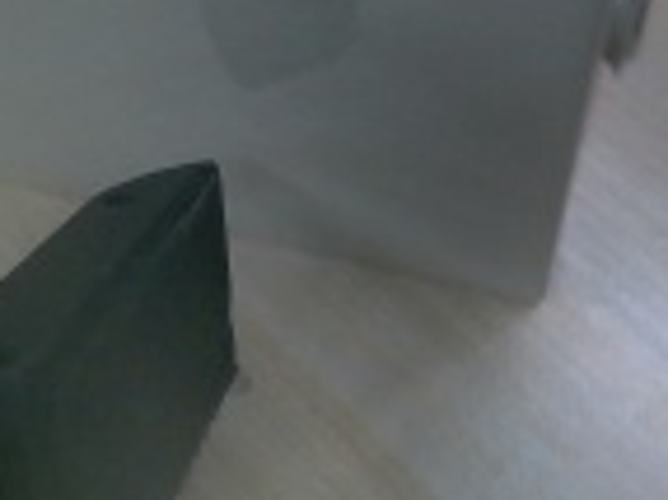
At what distance from the camera does the spot at pixel (343, 469) appear?
(1) 7 cm
(2) 12 cm
Answer: (2) 12 cm
Please compute the straight-line distance between the spot at pixel (660, 362) and the spot at pixel (394, 273).
(1) 17 cm
(2) 4 cm
(3) 8 cm
Answer: (2) 4 cm
Measure how far the spot at pixel (343, 469) and the spot at pixel (632, 324) are from each other.
(1) 4 cm
(2) 2 cm
Answer: (1) 4 cm
